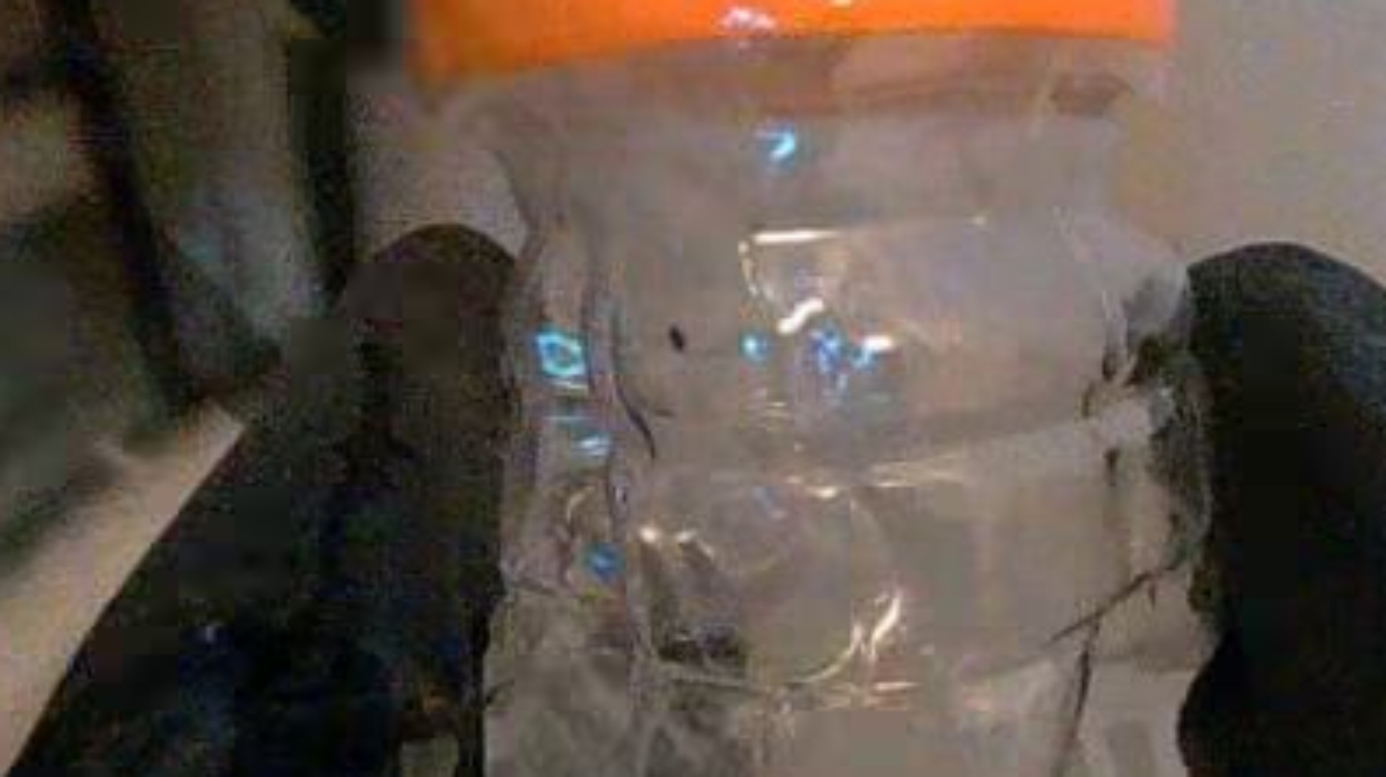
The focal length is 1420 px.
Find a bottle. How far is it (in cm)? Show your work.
Pixel: (845, 645)
Endpoints: (505, 543), (1197, 533)
Size in the image = √((1197 - 505)² + (543 - 533)²) = 692 px
Physical size ≈ 4.0 cm
Distance = focal length × physical size / size in the image = 1420 × 4.0 / 692 = 8.2 cm
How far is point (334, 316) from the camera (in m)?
0.08
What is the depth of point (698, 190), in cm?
7.3
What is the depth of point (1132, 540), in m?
0.08
